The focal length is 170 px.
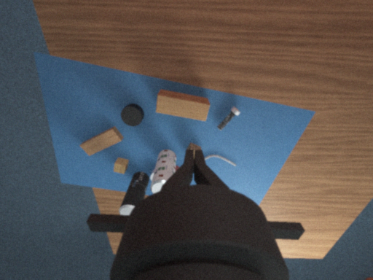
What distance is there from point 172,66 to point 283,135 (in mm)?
348

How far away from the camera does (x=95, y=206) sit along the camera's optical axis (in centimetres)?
153.3

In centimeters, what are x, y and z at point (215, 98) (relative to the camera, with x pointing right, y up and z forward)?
(7.1, 10.3, 41.5)

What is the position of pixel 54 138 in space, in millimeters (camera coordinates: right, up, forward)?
(-370, 5, 470)

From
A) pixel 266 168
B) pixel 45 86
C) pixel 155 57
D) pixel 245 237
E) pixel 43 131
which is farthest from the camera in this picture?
pixel 43 131

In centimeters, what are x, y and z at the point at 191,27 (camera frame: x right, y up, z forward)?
(1.0, 22.9, 34.5)

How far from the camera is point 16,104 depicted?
1066mm

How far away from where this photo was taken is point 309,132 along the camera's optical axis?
1.514ft

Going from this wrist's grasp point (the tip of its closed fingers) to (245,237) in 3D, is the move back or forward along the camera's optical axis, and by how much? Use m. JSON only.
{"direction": "back", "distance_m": 0.101}

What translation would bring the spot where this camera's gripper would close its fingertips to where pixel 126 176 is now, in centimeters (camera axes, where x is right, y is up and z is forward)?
(-20.0, -10.1, 37.7)

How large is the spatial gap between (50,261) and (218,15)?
2.915 m

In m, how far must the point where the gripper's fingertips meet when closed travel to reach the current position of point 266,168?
0.440

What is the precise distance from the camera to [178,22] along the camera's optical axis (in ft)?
1.115

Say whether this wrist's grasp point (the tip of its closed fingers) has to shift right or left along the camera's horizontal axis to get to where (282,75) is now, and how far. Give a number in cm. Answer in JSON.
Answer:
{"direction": "right", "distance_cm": 21.5}

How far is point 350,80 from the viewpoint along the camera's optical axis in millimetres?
395

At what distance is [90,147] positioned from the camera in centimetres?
46.1

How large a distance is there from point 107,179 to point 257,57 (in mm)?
544

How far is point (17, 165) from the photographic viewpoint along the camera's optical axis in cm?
130.1

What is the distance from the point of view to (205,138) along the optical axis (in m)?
0.470

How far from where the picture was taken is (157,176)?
0.386 meters

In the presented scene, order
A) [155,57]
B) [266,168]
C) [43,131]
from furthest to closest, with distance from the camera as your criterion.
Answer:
1. [43,131]
2. [266,168]
3. [155,57]

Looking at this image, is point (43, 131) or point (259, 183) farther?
point (43, 131)

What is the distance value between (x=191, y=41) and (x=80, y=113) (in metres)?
0.329

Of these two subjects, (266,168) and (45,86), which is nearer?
(45,86)

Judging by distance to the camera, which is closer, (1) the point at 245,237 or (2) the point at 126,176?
(1) the point at 245,237

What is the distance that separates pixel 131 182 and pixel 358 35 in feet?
2.090

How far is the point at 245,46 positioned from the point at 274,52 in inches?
2.67
